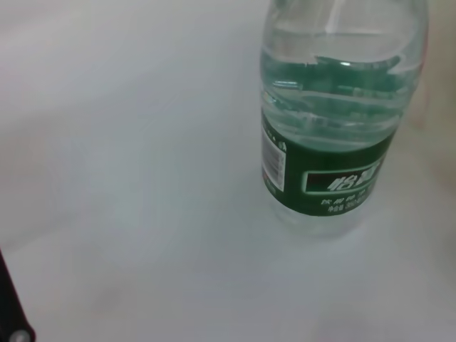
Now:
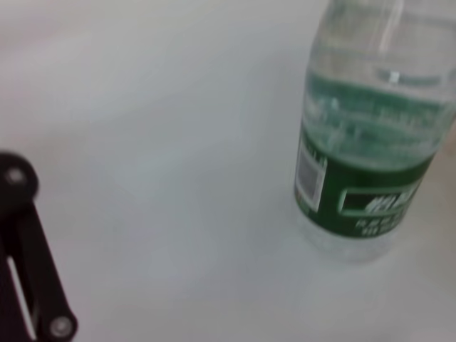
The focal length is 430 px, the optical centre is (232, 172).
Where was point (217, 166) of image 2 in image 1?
[185, 148]
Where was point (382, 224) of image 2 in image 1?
[348, 201]
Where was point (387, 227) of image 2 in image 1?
[354, 203]
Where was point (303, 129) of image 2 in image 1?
[262, 112]
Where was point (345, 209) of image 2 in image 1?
[308, 190]
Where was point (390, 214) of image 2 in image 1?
[354, 191]
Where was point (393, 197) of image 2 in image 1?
[356, 175]
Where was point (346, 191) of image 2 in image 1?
[308, 173]
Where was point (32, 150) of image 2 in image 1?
out of view
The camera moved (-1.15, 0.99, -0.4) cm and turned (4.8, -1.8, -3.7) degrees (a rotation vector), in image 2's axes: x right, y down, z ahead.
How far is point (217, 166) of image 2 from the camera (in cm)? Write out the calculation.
Same point in image 1: (185, 148)
Lens distortion: small
Corrected for the turn = (185, 148) rotated by (-4.8, 1.8, 3.7) degrees = (199, 182)
Disparity in x = 199 - 217 = -18 px
Pixels from centre = 199 - 232 = -33 px
Depth = (focal length · move right - pixels from centre · move ahead) / disparity = (430 · (-1.15) - (-33) · (-0.4)) / (-18) = (-494.5 - 13.2) / (-18) = -507.7 / (-18) = 28.2 cm
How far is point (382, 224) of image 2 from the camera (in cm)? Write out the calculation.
Same point in image 1: (348, 201)
Lens distortion: small
Corrected for the turn = (348, 201) rotated by (-4.8, 1.8, 3.7) degrees = (361, 246)
Disparity in y = 246 - 224 = 22 px
Pixels from centre = 246 - 172 = 74 px
Depth = (focal length · move down - pixels from centre · move ahead) / disparity = (430 · 0.99 - 74 · (-0.4)) / 22 = (425.7 - (-29.6)) / 22 = 455.3 / 22 = 20.7 cm
